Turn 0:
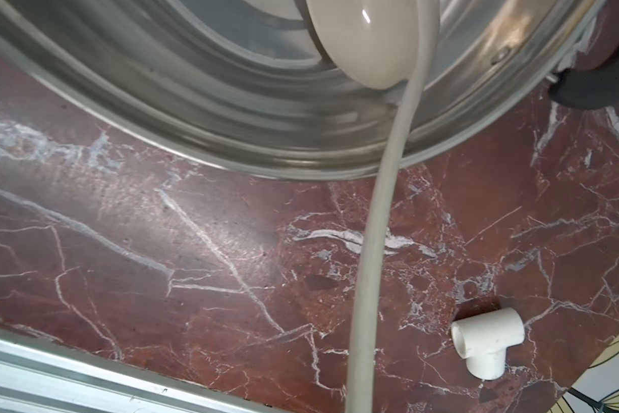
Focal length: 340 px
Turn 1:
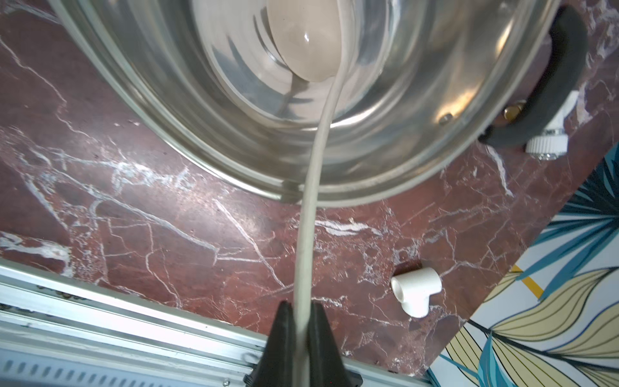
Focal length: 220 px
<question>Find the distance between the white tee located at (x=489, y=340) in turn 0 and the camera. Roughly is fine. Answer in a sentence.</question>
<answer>The camera sees the white tee located at (x=489, y=340) in turn 0 at a depth of 324 mm.</answer>
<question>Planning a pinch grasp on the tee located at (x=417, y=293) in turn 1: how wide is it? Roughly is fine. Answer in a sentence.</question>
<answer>To grasp the tee located at (x=417, y=293) in turn 1, the gripper must open about 67 mm.</answer>
